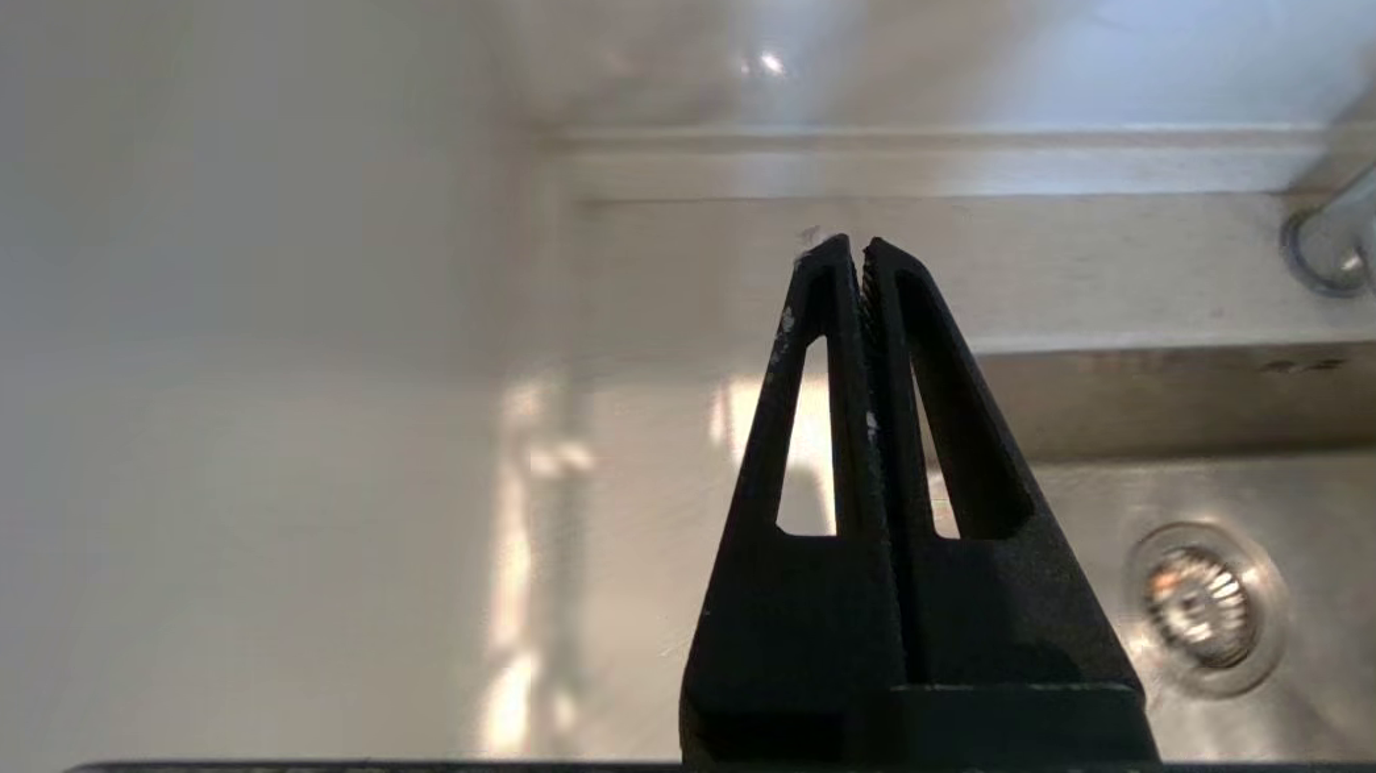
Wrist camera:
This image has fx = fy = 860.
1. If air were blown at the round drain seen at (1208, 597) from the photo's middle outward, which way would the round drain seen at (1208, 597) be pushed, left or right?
Right
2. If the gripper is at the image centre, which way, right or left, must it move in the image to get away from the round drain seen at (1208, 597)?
Left
